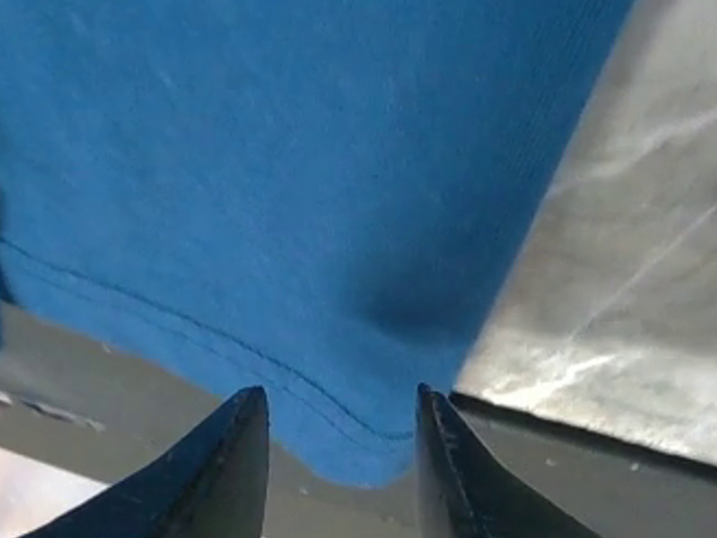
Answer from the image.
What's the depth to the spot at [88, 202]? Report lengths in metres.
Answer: 0.169 m, roughly.
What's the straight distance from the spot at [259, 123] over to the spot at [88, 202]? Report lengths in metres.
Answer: Roughly 0.050 m.
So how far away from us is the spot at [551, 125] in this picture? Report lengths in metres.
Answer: Its depth is about 0.114 m.
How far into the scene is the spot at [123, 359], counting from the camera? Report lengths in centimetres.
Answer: Depth: 22.4 cm.
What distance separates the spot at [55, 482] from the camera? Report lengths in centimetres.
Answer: Maybe 33.5 cm.
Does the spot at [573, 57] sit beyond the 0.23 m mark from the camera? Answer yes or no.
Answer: No
